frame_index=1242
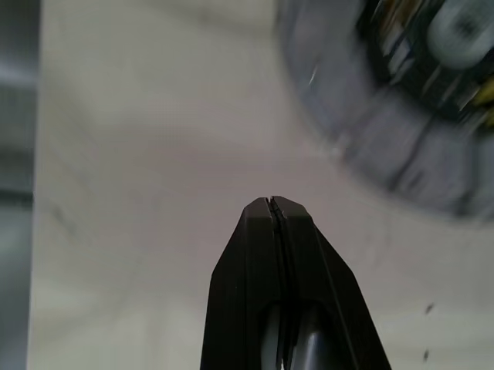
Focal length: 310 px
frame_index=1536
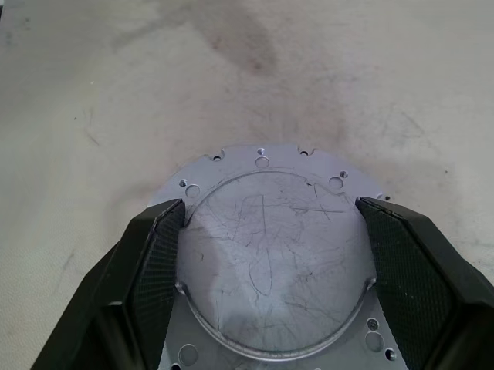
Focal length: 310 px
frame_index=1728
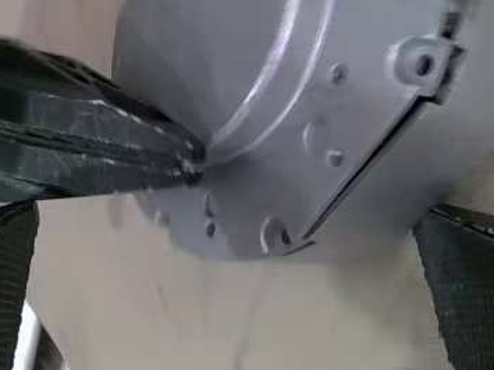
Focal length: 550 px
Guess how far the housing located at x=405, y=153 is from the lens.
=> roughly 3.4in
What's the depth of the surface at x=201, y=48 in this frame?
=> roughly 4.2in
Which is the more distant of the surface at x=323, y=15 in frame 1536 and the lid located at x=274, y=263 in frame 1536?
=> the surface at x=323, y=15 in frame 1536
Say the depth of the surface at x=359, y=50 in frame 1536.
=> roughly 6.7in
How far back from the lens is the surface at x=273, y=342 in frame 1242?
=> roughly 2.5in
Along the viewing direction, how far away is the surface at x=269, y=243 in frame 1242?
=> roughly 2.7in
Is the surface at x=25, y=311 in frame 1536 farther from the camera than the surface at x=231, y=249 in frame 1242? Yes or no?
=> yes
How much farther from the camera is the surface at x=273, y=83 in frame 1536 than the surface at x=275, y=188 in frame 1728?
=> 2.6in
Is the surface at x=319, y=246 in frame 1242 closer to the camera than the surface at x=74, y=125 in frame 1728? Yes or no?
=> yes
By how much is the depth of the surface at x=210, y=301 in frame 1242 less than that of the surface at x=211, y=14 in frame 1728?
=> 1.8in
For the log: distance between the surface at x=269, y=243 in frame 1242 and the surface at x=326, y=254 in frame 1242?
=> roughly 0.5in
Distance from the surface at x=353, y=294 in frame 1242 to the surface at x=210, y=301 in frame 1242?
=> roughly 1.2in
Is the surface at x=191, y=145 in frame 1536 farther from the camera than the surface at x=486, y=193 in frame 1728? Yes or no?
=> yes
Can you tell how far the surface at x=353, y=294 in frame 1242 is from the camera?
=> roughly 2.5in
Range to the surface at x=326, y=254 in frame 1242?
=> roughly 2.7in
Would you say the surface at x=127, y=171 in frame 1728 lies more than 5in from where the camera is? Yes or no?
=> no
